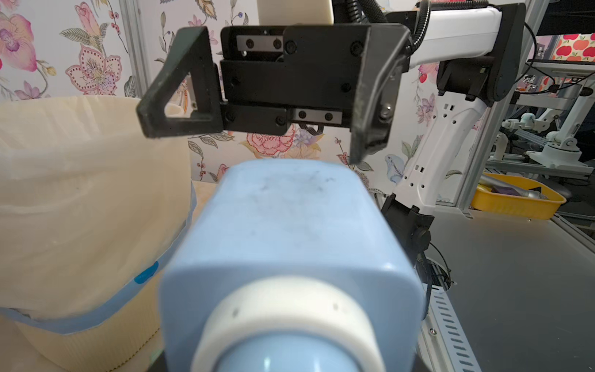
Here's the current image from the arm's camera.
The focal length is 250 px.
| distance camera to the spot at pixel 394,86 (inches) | 5 |
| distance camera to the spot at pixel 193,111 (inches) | 6 |
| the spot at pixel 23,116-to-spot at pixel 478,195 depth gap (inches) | 17 |
